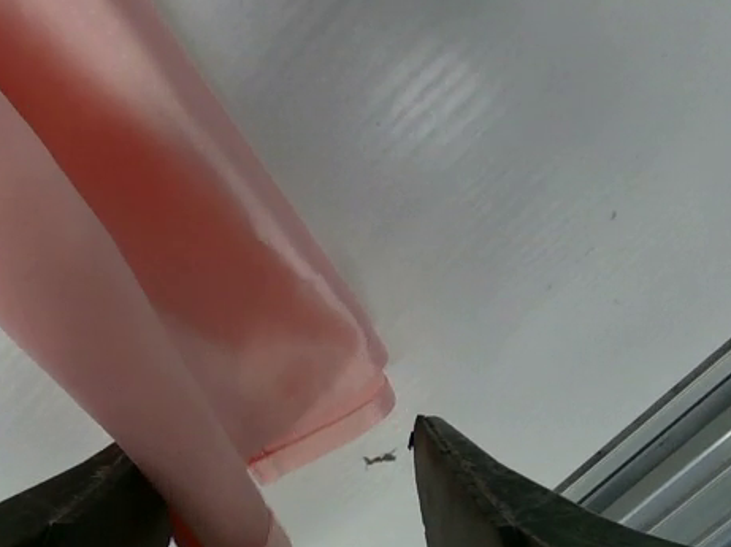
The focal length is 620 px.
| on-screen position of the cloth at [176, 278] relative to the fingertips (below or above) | Above |
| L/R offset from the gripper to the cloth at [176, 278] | Left: 4 cm |
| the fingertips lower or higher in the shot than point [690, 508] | Higher |
